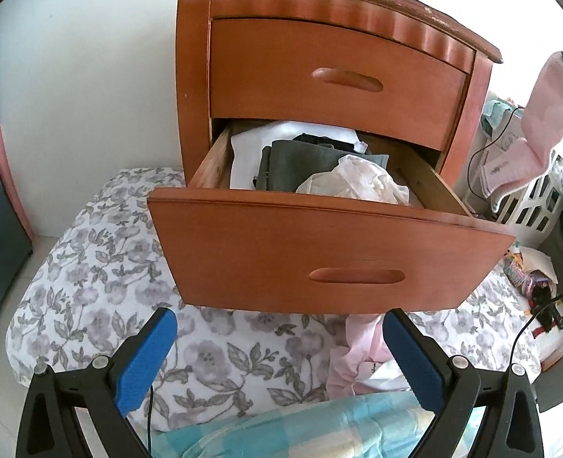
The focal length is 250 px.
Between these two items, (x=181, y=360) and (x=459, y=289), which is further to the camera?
(x=181, y=360)

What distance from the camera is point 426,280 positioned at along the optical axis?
0.762 feet

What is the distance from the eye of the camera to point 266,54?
0.851 feet

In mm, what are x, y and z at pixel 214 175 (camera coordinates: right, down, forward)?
(-88, -71, 307)

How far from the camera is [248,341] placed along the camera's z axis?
35.1cm

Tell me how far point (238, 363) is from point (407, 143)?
0.513 m

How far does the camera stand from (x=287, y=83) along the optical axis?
11.30 inches

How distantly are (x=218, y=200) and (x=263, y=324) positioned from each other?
27.2 centimetres

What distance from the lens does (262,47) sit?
0.253 metres

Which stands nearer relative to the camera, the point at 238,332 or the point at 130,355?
the point at 130,355

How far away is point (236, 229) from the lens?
7.35 inches

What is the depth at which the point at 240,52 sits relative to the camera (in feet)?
0.842

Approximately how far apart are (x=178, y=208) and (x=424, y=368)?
17.9 centimetres

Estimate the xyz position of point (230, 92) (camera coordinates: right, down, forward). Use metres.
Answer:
(-0.069, -0.188, 0.295)

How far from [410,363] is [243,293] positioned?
19.0 cm

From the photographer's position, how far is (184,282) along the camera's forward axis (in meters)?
0.233

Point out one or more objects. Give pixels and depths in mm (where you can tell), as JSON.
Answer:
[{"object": "grey folded garment", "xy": [303, 161], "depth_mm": 284}, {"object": "brown wooden nightstand", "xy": [319, 30]}, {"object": "floral sheet", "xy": [100, 285], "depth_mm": 385}, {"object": "checked blanket", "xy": [279, 437], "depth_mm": 161}, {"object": "white basket", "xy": [538, 201]}]

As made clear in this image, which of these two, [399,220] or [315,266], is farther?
[315,266]
